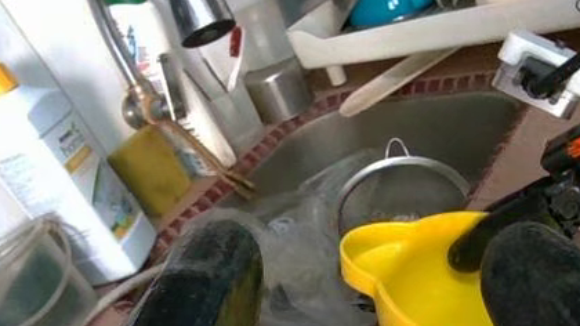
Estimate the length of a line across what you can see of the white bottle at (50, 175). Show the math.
Physical span: about 9.1 cm
Opposite edges: (20, 202), (93, 137)
Apparent span = sqrt((93 - 20)^2 + (202 - 137)^2) = 98 px
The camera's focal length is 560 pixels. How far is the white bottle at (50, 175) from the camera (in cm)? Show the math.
Depth = focal length * physical span / apparent span = 560 * 9.1 / 98 = 52.0 cm
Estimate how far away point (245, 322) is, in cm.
9.2
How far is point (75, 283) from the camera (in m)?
0.505
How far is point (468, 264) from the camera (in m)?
0.310
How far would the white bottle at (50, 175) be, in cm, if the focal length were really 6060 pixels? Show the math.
Depth = focal length * physical span / apparent span = 6060 * 9.1 / 98 = 562.7 cm
